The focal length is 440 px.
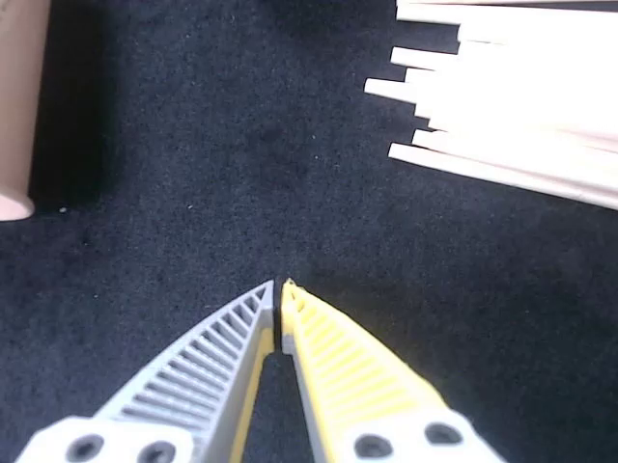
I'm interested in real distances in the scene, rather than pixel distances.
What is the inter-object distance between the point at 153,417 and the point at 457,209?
0.102 meters

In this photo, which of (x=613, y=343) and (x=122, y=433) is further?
(x=613, y=343)

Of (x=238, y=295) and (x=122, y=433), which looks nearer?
(x=122, y=433)

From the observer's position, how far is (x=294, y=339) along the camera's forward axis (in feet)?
0.366

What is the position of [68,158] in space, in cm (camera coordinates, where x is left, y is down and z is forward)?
(7.9, -2.3, 15.0)

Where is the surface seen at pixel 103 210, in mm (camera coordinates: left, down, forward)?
(65, -5, 147)

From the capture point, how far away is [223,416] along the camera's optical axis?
3.29 inches

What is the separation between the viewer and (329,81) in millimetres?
145

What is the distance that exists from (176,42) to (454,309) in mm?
127

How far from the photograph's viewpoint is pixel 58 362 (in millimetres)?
143

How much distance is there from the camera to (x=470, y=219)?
0.445 ft

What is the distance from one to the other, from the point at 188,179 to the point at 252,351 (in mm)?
66

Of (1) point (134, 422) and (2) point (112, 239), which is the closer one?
(1) point (134, 422)

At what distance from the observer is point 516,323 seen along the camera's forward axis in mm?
131

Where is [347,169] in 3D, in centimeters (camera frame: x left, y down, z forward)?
(-1.6, -1.8, 14.1)

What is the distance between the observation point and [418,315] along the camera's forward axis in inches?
5.25

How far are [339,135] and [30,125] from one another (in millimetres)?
99

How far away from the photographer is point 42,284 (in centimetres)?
14.6

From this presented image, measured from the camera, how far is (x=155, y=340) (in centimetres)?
14.1

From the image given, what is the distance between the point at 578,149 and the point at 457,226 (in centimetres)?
4.1

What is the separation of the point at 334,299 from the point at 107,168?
0.088m
